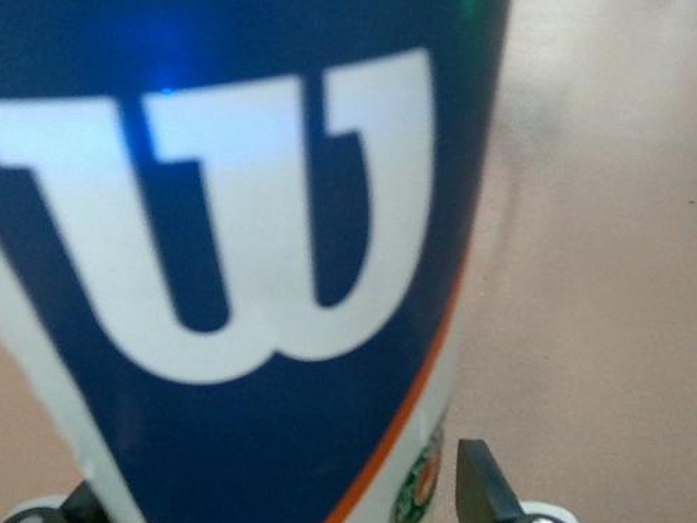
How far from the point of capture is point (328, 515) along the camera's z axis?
88 mm

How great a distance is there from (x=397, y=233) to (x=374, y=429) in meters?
0.032

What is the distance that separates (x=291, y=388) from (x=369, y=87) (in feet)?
0.137

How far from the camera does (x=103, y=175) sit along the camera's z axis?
61mm

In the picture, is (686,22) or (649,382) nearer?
(649,382)

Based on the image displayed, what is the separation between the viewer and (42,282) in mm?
67

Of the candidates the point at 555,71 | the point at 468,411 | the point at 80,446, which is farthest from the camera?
the point at 555,71

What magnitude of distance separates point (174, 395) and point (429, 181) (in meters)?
0.046

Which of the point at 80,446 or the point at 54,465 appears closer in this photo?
the point at 80,446

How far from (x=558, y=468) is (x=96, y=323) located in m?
0.206

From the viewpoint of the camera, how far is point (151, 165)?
2.40 inches

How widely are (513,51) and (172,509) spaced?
2.105 feet

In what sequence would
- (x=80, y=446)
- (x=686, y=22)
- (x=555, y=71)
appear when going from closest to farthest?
(x=80, y=446) < (x=555, y=71) < (x=686, y=22)

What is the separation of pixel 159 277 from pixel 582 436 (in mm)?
218

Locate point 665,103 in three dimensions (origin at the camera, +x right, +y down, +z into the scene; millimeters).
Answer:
(290, -145, 494)

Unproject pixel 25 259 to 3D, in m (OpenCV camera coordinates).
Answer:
(-0.041, 0.000, 0.066)

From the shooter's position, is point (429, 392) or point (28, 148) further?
point (429, 392)

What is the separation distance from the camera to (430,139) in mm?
74

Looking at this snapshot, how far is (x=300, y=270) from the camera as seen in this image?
7.0cm

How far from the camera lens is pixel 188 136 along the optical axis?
0.199ft

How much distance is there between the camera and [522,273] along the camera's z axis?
31.6 centimetres

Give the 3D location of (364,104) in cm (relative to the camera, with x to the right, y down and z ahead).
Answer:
(0.2, -1.9, 6.6)

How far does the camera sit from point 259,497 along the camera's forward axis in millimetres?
82
